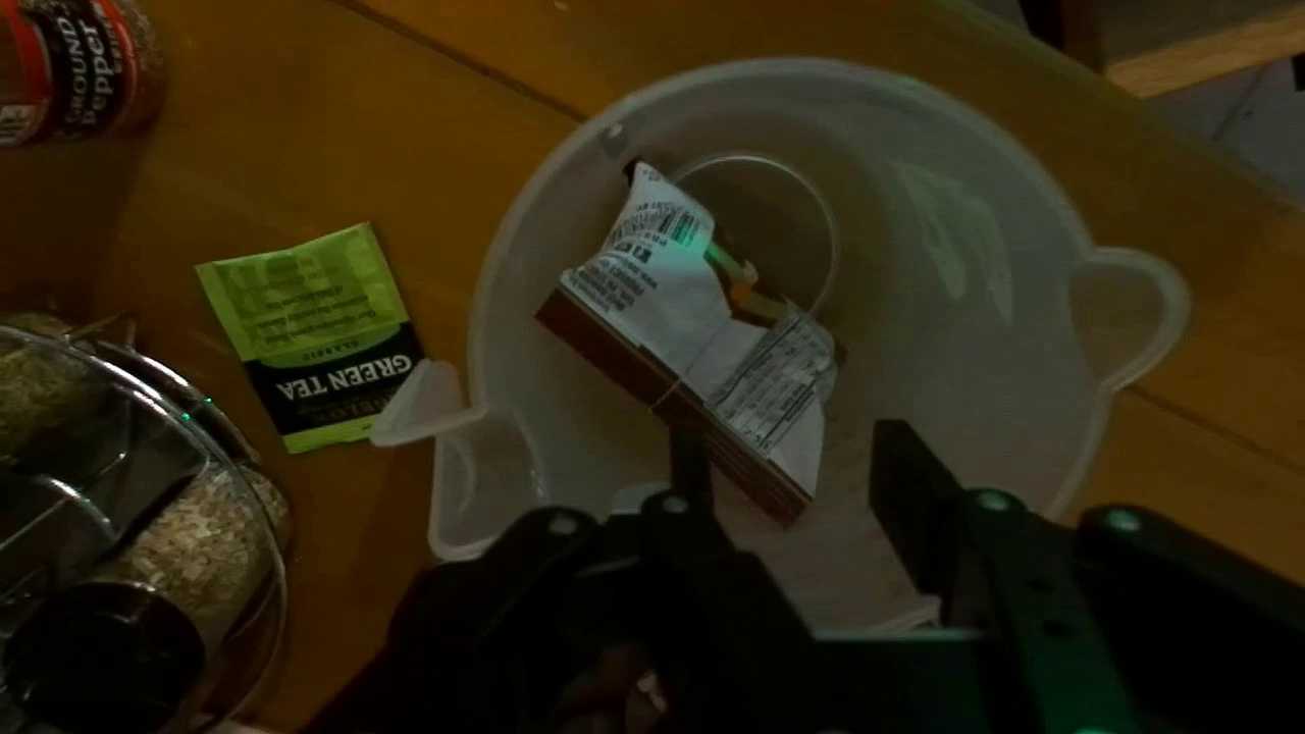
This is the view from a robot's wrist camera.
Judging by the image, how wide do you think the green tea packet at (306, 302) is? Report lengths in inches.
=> Approx. 2.6 inches
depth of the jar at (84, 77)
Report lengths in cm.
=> Approx. 20.8 centimetres
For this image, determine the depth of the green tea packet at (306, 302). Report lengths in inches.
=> Approx. 10.6 inches
